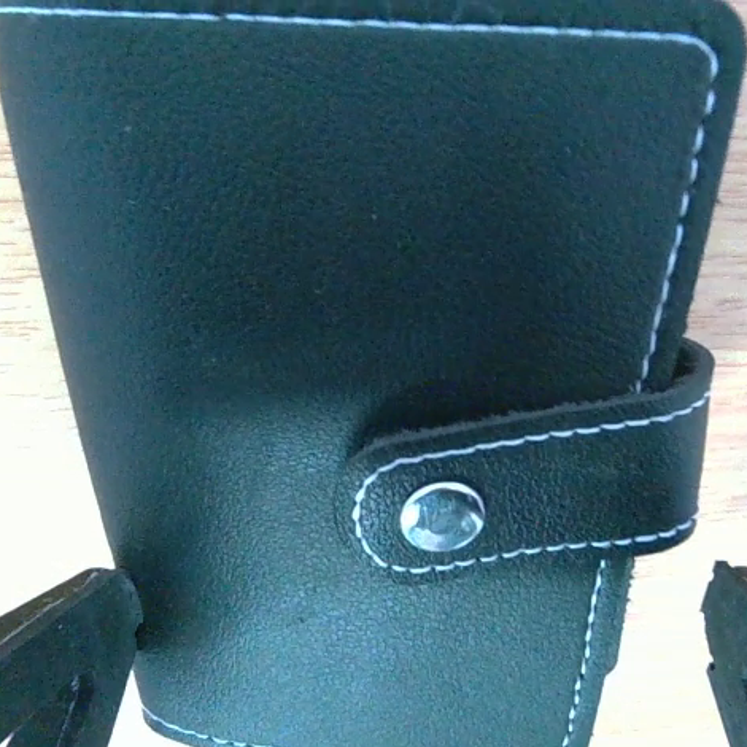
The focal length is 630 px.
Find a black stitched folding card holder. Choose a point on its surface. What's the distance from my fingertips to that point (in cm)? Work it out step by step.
Where the fingertips would meet: at (417, 598), depth ≈ 9.5 cm
Black stitched folding card holder: at (371, 250), depth ≈ 6.2 cm
Forward = object depth - fingertip depth = 6.2 - 9.5 = -3.3 cm
Right of the fingertips ≈ -0.5 cm
Down from the fingertips ≈ -4.6 cm
Distance = √(forward² + right² + down²) = √((-3.3)² + (-0.5)² + (-4.6)²) = 5.7 cm
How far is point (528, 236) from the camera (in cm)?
6.1
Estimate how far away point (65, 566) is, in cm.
10.2
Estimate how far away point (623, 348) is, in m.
0.066
